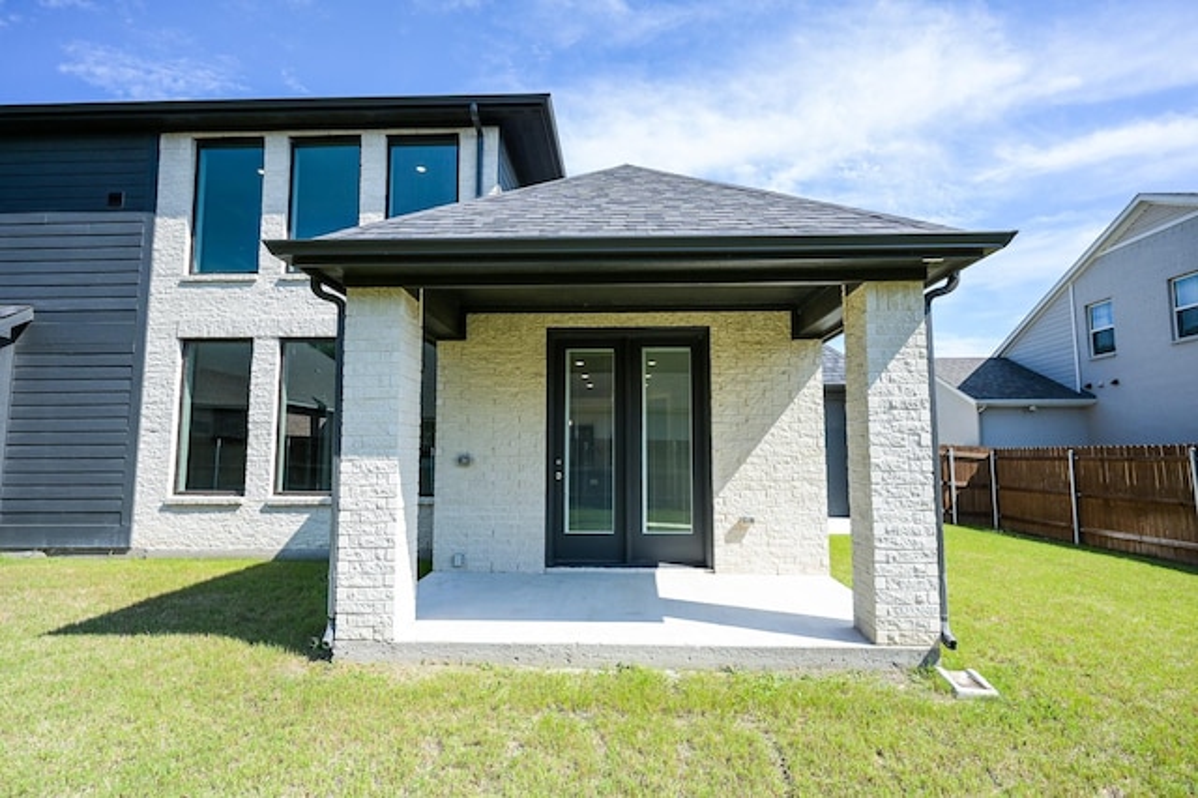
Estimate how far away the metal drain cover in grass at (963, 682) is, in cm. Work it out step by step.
Opposite edges: (934, 668), (999, 694)
Real size ≈ 40.4 cm
Apparent size = sqrt((999 - 934)^2 + (694 - 668)^2) = 70 px
Focal length ≈ 570 px
Depth = focal length * real size / apparent size = 570 * 40.4 / 70 = 329.0 cm
